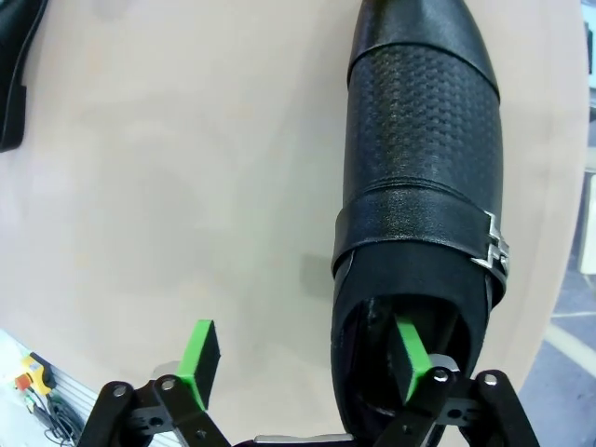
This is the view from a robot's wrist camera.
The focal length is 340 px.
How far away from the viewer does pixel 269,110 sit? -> Somewhere near 21 cm.
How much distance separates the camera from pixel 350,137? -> The depth is 15 cm.
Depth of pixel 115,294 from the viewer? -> Maybe 29 cm.
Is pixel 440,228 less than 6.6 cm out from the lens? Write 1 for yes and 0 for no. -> 0
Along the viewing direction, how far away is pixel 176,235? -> Its depth is about 25 cm.
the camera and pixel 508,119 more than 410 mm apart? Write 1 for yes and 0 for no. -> 0
